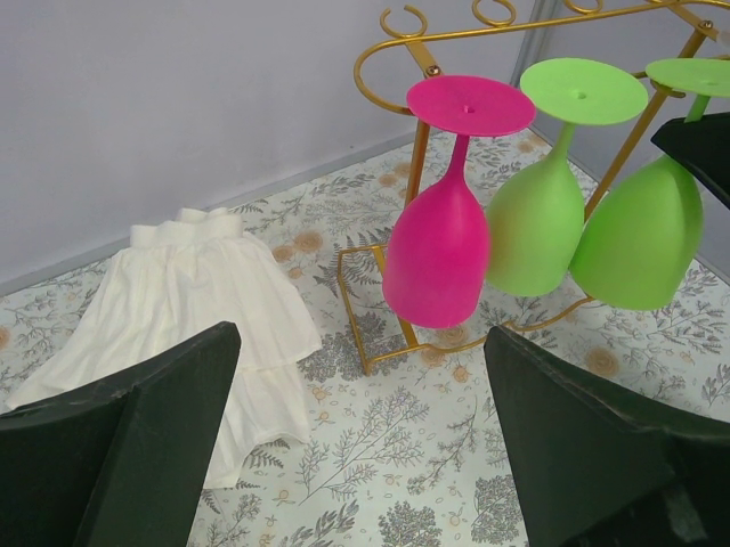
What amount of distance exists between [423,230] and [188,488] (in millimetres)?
228

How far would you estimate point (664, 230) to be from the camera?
1.020ft

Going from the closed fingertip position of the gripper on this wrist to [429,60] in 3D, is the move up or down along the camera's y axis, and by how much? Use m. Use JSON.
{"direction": "up", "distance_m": 0.163}

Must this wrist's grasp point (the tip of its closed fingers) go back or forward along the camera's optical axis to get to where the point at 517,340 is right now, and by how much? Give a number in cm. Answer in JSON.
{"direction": "back", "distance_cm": 2.4}

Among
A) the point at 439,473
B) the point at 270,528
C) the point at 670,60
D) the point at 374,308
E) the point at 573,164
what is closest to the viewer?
the point at 670,60

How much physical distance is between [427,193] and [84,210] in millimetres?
497

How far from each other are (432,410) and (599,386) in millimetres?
421

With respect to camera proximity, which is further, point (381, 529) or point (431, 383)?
point (431, 383)

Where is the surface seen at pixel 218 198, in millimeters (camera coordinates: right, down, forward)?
(-231, -125, 684)

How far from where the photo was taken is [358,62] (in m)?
0.286

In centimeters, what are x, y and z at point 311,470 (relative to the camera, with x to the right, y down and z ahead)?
(-5.8, 19.6, 45.4)

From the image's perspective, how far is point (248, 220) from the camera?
2.148ft

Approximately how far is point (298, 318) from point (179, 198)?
281 millimetres

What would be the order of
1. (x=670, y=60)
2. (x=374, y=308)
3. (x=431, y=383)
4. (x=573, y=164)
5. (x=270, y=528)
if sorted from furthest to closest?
(x=573, y=164)
(x=374, y=308)
(x=431, y=383)
(x=270, y=528)
(x=670, y=60)

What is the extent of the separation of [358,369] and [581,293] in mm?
317

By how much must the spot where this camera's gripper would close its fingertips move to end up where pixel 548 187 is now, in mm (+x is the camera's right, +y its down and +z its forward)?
(133, -85, 167)

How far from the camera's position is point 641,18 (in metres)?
0.632

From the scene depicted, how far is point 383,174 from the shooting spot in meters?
0.719

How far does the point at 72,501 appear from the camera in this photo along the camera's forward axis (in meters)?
0.068

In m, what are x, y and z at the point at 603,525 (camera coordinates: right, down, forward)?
(0.041, 0.043, 0.076)

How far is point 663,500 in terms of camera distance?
61 mm

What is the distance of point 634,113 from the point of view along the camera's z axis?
10.06 inches

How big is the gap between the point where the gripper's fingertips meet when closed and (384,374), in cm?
38.1

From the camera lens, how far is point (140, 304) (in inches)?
20.33

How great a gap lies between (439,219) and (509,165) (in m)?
0.503

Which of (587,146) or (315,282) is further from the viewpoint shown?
(587,146)

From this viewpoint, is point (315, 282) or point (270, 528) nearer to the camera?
point (270, 528)
